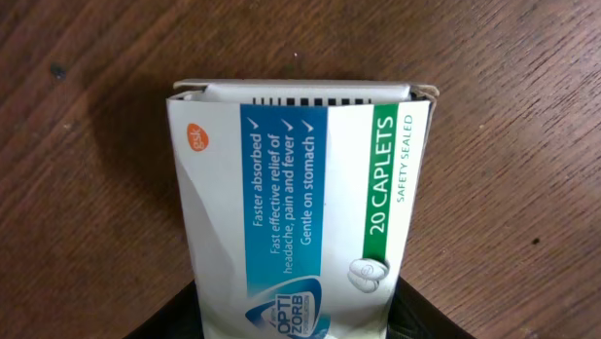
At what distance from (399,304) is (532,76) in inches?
2.80

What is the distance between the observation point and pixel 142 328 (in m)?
0.060

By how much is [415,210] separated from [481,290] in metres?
0.042

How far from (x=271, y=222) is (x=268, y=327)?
26mm

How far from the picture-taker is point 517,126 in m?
0.090

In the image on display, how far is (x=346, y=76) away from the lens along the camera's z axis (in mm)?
85

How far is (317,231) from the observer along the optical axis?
0.207ft

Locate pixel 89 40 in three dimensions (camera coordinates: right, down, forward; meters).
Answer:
(-0.055, -0.034, 0.082)

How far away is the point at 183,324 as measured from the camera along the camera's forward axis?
65mm

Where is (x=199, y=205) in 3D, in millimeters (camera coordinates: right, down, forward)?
(-20, 7, 63)

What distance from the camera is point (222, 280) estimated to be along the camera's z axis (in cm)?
6.8

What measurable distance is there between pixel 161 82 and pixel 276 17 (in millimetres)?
35

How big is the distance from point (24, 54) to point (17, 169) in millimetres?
35

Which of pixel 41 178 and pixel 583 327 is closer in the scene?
pixel 41 178

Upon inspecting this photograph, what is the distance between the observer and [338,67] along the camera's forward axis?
0.084m

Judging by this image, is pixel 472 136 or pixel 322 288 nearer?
pixel 322 288

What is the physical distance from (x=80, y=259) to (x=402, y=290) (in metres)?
0.102

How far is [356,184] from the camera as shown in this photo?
61 mm

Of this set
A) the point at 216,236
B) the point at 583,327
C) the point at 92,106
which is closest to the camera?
the point at 216,236

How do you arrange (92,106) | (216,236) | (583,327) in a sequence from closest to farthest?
(216,236)
(92,106)
(583,327)

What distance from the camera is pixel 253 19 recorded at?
8.0 centimetres

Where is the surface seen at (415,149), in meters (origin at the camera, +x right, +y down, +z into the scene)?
(0.023, -0.004, 0.062)
